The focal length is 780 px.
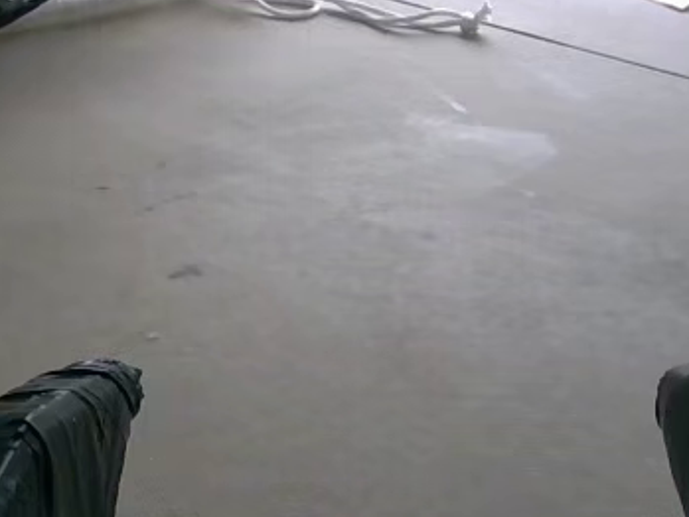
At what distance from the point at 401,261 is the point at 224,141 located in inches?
3.59

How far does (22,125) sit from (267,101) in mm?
93

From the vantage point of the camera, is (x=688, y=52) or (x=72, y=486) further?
(x=688, y=52)

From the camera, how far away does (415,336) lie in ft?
0.67

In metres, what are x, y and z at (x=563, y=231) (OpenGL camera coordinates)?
(0.068, 0.008, -0.246)

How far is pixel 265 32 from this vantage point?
1.212 ft

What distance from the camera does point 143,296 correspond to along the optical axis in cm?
21.0

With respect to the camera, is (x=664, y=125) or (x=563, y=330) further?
(x=664, y=125)

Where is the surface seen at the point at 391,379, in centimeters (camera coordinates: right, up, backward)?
(1.2, -3.0, -18.9)

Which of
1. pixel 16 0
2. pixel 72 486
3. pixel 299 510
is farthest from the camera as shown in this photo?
pixel 16 0

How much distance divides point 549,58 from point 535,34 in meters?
0.03

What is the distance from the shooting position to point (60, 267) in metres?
0.22

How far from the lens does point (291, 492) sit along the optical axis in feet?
0.53

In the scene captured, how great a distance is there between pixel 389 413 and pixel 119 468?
9.4 cm

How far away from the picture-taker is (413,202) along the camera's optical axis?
25.6 cm

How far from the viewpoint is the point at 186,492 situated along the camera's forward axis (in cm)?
15.9

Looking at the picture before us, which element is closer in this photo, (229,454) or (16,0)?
(229,454)

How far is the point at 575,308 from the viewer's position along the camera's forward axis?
0.22 m

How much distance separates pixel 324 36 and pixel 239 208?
0.15 m

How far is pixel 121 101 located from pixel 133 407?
228mm

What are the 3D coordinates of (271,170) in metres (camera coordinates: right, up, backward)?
(-0.025, 0.030, -0.267)

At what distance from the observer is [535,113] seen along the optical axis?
12.34 inches

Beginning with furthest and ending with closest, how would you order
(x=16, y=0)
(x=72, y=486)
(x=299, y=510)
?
(x=16, y=0)
(x=299, y=510)
(x=72, y=486)
